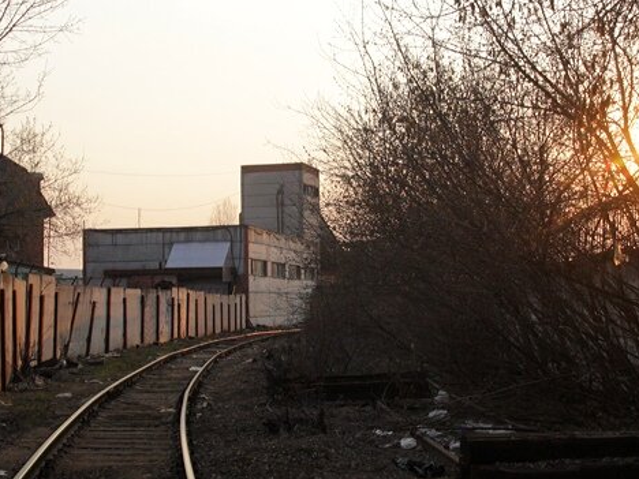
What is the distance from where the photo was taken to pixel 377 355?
80.9ft

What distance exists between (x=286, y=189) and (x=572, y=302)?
183 feet

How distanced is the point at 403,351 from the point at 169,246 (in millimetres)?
57676

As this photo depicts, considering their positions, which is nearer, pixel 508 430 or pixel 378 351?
pixel 508 430

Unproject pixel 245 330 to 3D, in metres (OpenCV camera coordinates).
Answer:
(-4.48, 5.53, 63.85)

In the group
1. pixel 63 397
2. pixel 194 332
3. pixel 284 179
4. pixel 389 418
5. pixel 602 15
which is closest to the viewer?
pixel 602 15

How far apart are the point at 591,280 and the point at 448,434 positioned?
9.24ft

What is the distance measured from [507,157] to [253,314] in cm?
5883

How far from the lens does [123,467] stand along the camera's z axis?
1176 cm

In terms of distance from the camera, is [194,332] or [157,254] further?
[157,254]

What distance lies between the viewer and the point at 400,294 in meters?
17.9

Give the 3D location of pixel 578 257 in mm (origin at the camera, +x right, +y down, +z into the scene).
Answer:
(3014, 209, 12352)

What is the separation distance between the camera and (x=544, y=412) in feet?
45.7

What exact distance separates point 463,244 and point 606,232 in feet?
7.52

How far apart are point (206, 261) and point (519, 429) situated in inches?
2394

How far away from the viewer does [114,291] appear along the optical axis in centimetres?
3414

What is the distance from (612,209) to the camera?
11.9 m

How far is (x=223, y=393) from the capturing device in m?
21.3

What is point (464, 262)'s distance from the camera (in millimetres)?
14126

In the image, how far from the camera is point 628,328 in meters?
11.8

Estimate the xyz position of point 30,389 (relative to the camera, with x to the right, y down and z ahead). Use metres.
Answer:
(-5.98, 3.11, 21.91)

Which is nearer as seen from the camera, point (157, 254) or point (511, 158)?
point (511, 158)

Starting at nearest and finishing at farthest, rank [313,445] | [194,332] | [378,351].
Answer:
[313,445] < [378,351] < [194,332]
